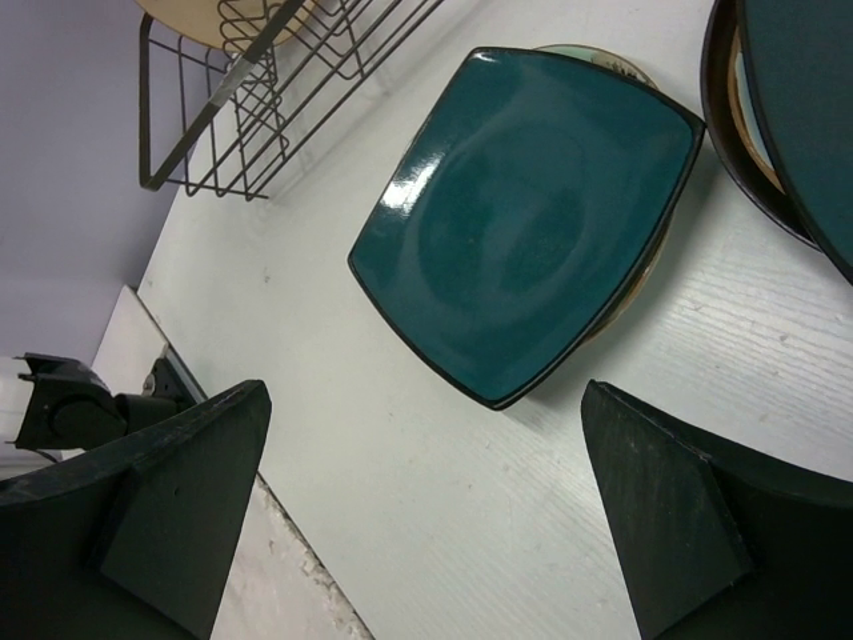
**Question:** Must the end effector translate rightward to align with the paler plate at 603,60?
A. Yes
B. No
**Answer:** A

**Question:** What is the fingertip distance to the square plate at 533,220?
A. 29.8 cm
B. 16.6 cm
C. 53.6 cm
D. 9.2 cm
**Answer:** B

**Question:** How far ahead of your fingertips is the paler plate at 603,60, counting only the way the gripper faces?
A. 20.7 cm
B. 10.7 cm
**Answer:** A

